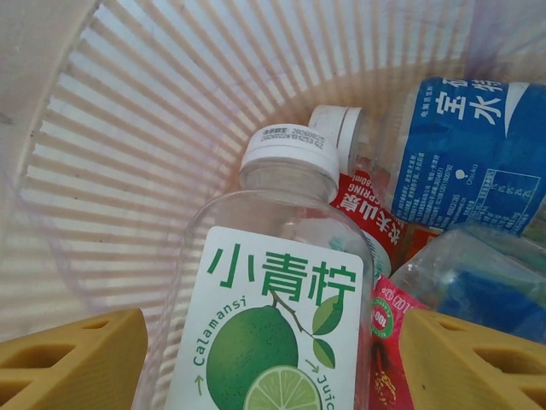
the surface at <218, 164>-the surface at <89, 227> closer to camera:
The surface at <89, 227>
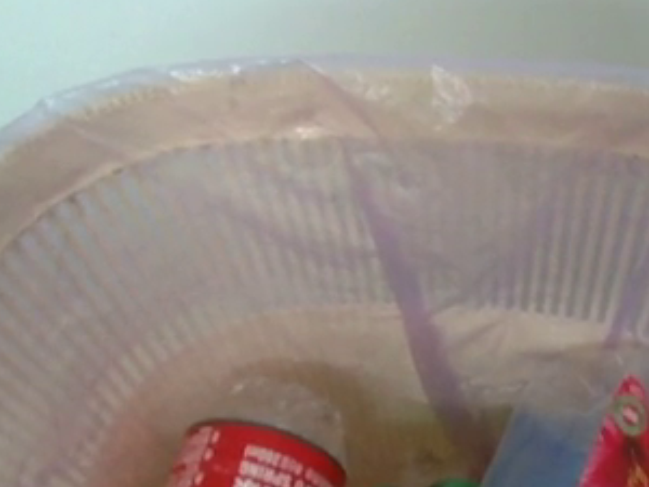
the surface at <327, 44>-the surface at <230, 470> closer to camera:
The surface at <230, 470>
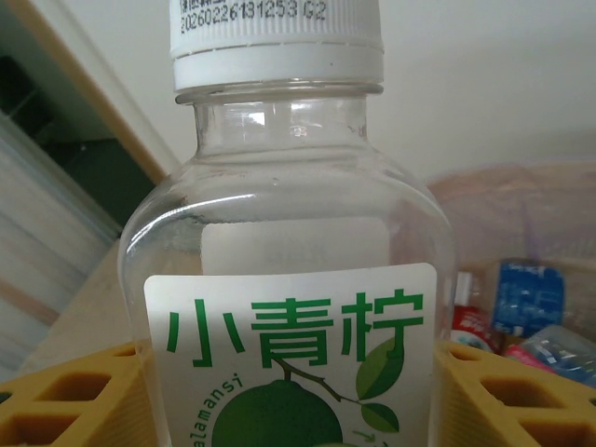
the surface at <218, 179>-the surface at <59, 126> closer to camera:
The surface at <218, 179>
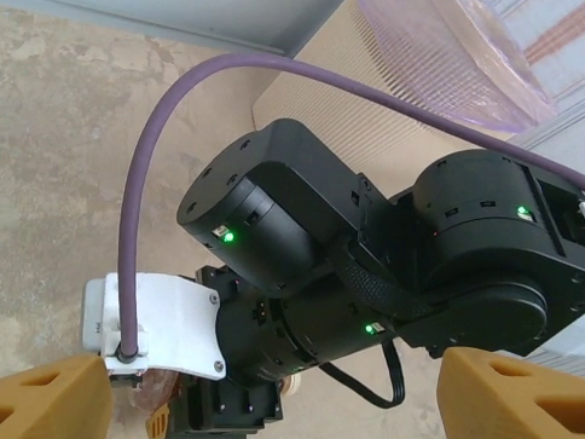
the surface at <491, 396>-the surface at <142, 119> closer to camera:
The surface at <491, 396>
